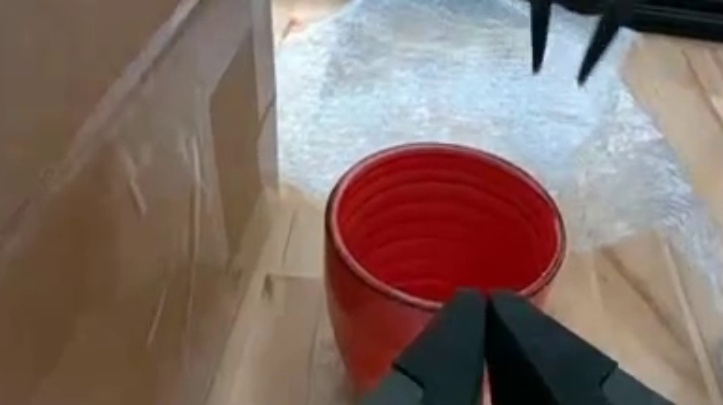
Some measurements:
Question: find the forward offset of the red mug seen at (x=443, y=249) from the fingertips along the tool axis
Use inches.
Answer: 5.8 inches.

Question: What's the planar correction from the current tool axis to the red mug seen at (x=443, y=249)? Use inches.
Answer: Left: 0.2 inches / down: 2.0 inches.

